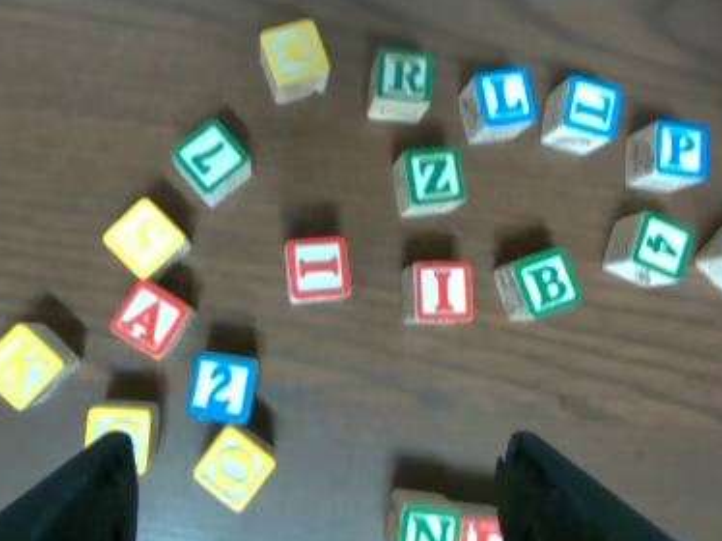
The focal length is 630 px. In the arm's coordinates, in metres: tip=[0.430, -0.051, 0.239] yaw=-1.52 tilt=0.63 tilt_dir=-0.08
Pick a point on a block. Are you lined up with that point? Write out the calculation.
Block: pixel (27, 364)
Spot straight below the gripper: (264, 385)
Gap right in the image ≈ -0.113 m
Gap up in the image ≈ 0.010 m
Image right, in the arm's axes = (cos(yaw), sin(yaw)) = (cos(-1.52), sin(-1.52)) = (0.051, -0.999)
Image up, in the arm's axes = (-sin(yaw), cos(yaw)) = (0.999, 0.051)
Move = gap right · image right + gap up · image up = -0.113 · (0.051, -0.999) + 0.010 · (0.999, 0.051) = (0.004, 0.113) m
Target = tip + move = (0.430, -0.051) + (0.004, 0.113) = (0.434, 0.062) m
Distance to move = √(0.004² + 0.113²) = 0.113 m
Lined up (within 0.02 m)? 0.113 ≥ 0.02, so no
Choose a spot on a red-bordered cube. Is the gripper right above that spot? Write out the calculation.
Red-bordered cube: pixel (151, 319)
Spot straight below the gripper: (264, 385)
Gap right in the image ≈ -0.056 m
Gap up in the image ≈ 0.032 m
Image right, in the arm's axes = (cos(yaw), sin(yaw)) = (cos(-1.52), sin(-1.52)) = (0.051, -0.999)
Image up, in the arm's axes = (-sin(yaw), cos(yaw)) = (0.999, 0.051)
Move = gap right · image right + gap up · image up = -0.056 · (0.051, -0.999) + 0.032 · (0.999, 0.051) = (0.029, 0.058) m
Target = tip + move = (0.430, -0.051) + (0.029, 0.058) = (0.459, 0.007) m
Distance to move = √(0.029² + 0.058²) = 0.065 m
Lined up (within 0.02 m)? 0.065 ≥ 0.02, so no
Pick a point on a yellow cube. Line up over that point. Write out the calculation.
Yellow cube: pixel (147, 242)
Spot straight below the gripper: (264, 385)
Gap right in the image ≈ -0.060 m
Gap up in the image ≈ 0.070 m
Image right, in the arm's axes = (cos(yaw), sin(yaw)) = (cos(-1.52), sin(-1.52)) = (0.051, -0.999)
Image up, in the arm's axes = (-sin(yaw), cos(yaw)) = (0.999, 0.051)
Move = gap right · image right + gap up · image up = -0.060 · (0.051, -0.999) + 0.070 · (0.999, 0.051) = (0.067, 0.064) m
Target = tip + move = (0.430, -0.051) + (0.067, 0.064) = (0.497, 0.013) m
Distance to move = √(0.067² + 0.064²) = 0.093 m
Lined up before the move (within 0.02 m)? 0.093 ≥ 0.02, so no
